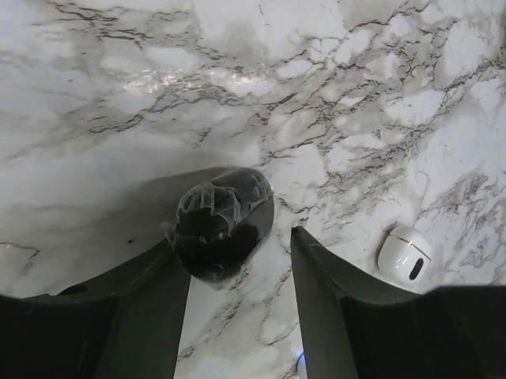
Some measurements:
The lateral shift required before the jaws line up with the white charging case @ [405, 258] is 120 millimetres to the right.
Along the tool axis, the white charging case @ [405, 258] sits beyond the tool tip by 30 millimetres.
